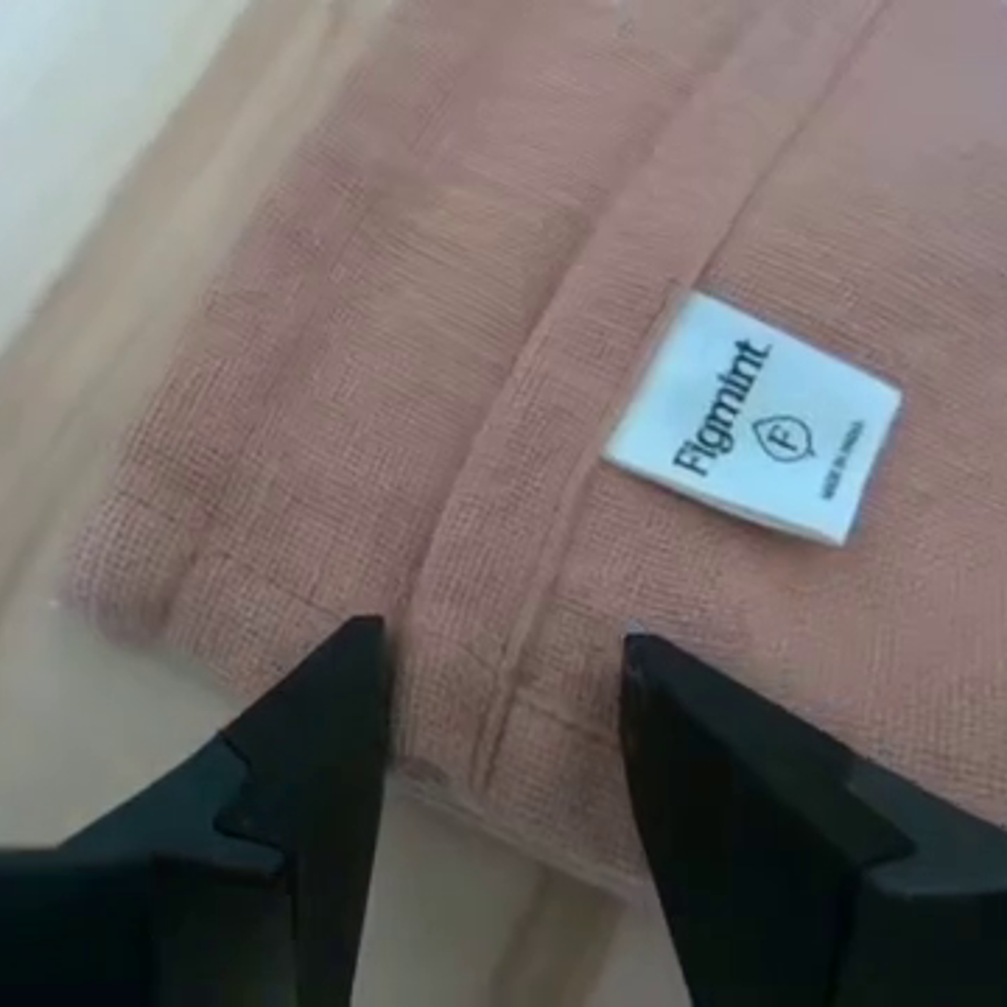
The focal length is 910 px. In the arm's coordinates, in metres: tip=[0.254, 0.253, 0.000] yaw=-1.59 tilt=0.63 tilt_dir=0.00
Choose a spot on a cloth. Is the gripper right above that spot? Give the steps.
Cloth: pixel (983, 186)
Going straight down, the gripper lands at: (508, 662)
Error right in the picture: about 0.066 m
Error up in the picture: about 0.064 m
Picture right, in the arm's axes = (cos(yaw), sin(yaw)) = (cos(-1.59), sin(-1.59)) = (-0.019, -1.000)
Picture up, in the arm's axes = (-sin(yaw), cos(yaw)) = (1.000, -0.019)
Move = error right * picture right + error up * picture up = 0.066 * (-0.019, -1.000) + 0.064 * (1.000, -0.019) = (0.063, -0.067) m
New position = tip + move = (0.254, 0.253) + (0.063, -0.067) = (0.317, 0.186) m
Distance to move = sqrt(0.063^2 + (-0.067)^2) = 0.092 m
Lined up (within 0.02 m)? 0.092 >= 0.02, so no
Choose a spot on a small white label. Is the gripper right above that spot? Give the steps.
Small white label: pixel (759, 420)
Going straight down, the gripper lands at: (508, 662)
Error right in the picture: about 0.031 m
Error up in the picture: about 0.029 m
Picture right, in the arm's axes = (cos(yaw), sin(yaw)) = (cos(-1.59), sin(-1.59)) = (-0.019, -1.000)
Picture up, in the arm's axes = (-sin(yaw), cos(yaw)) = (1.000, -0.019)
Move = error right * picture right + error up * picture up = 0.031 * (-0.019, -1.000) + 0.029 * (1.000, -0.019) = (0.028, -0.032) m
New position = tip + move = (0.254, 0.253) + (0.028, -0.032) = (0.282, 0.221) m
Distance to move = sqrt(0.028^2 + (-0.032)^2) = 0.043 m
Lined up (within 0.02 m)? 0.043 >= 0.02, so no
